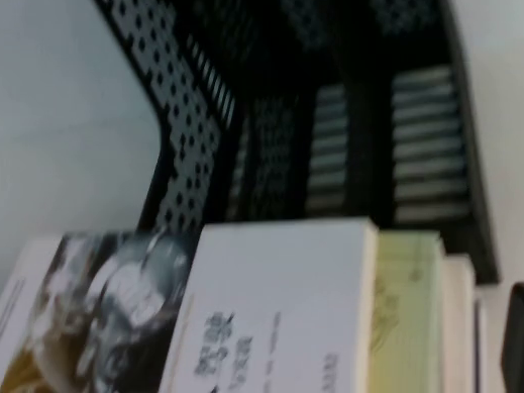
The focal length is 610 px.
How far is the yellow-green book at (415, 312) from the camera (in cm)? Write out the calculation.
Physical size ≈ 3.3 cm
Opposite edges: (374, 312), (440, 313)
Size in pixels = √((440 - 374)² + (313 - 312)²) = 66 px
Distance from the camera = focal length × physical size / size in pixels = 610 × 3.3 / 66 = 30.5 cm
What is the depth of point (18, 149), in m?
0.701
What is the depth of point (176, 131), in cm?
50.2
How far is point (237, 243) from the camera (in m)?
0.365
